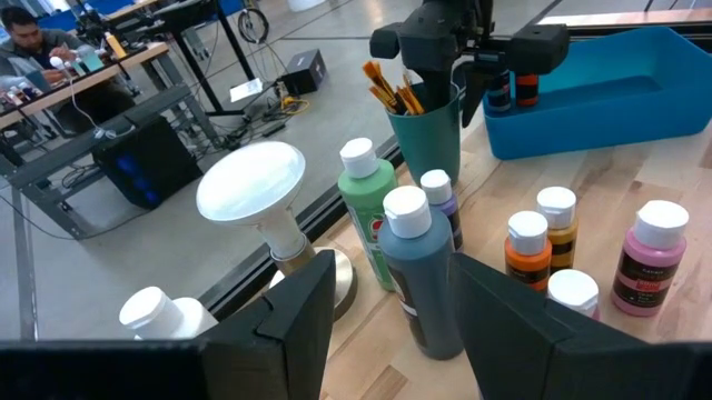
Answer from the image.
To point the jaws dead-on at the teal cup, how much should they move horizontally and vertically in the gripper's frame, in centimetres? Say it as you would aloud.
six centimetres right, zero centimetres up
how far forward must the claw go to be level with the teal cup
Measure in centimetres. Say it as you would aloud.
thirty centimetres
